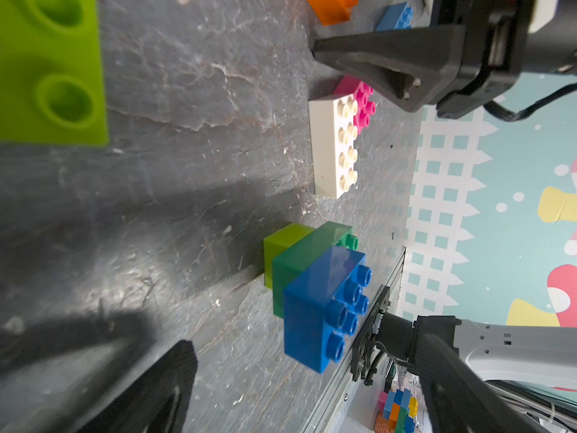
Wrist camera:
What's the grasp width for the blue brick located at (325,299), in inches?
Roughly 1.4 in.

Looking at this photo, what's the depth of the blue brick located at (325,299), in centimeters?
Looks like 10.4 cm.

